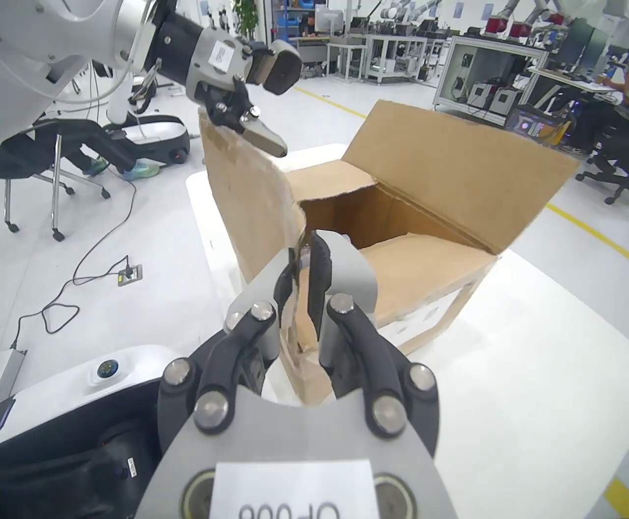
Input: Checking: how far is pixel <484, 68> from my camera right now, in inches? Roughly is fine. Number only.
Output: 105
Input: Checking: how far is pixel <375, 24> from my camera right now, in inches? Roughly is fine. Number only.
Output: 162
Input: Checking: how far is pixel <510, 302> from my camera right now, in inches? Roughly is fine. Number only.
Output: 16
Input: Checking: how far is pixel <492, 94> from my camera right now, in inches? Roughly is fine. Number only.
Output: 100
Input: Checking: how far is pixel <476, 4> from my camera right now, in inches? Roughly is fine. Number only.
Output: 146
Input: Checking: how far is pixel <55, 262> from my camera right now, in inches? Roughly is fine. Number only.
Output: 49
